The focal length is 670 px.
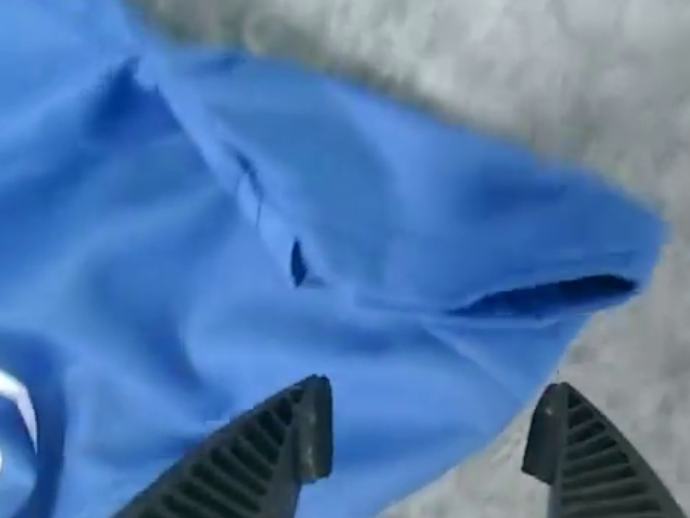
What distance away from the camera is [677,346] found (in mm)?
179

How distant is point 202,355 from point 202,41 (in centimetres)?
7.8

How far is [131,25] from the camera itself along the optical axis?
0.520 ft

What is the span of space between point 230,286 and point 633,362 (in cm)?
11.1

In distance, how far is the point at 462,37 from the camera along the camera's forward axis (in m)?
0.16

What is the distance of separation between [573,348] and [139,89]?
129 millimetres

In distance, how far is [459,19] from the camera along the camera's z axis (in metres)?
0.16

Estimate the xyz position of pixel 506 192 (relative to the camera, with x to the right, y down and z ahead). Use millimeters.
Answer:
(39, -16, 160)

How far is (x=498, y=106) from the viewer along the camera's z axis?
0.534 ft

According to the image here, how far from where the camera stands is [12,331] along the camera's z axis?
17.2 cm

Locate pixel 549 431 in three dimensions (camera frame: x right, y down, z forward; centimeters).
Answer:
(3.6, 3.0, 11.6)

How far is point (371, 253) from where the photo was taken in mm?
162

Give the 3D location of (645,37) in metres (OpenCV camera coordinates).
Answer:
(0.070, -0.052, 0.157)

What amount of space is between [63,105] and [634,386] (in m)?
0.16

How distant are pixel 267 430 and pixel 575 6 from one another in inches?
4.63

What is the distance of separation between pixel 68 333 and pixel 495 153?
11.6 centimetres

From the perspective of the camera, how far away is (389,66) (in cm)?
16.1

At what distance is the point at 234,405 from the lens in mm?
178
